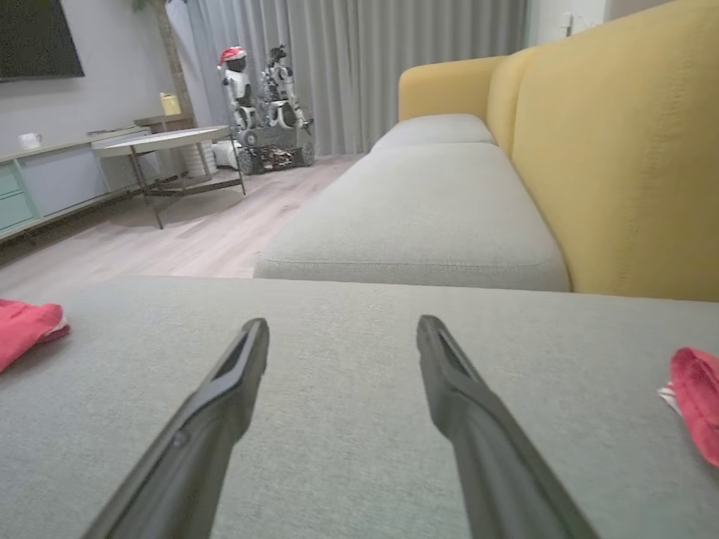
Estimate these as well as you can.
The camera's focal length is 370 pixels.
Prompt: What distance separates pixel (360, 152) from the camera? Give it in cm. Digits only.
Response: 386.6

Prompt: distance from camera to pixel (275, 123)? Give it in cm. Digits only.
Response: 342.4

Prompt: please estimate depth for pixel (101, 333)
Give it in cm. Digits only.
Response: 41.5

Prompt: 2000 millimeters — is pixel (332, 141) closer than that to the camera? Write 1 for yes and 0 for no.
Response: 0

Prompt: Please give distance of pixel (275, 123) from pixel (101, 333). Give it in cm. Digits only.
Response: 334.9

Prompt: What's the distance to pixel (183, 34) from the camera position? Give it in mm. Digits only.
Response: 3450

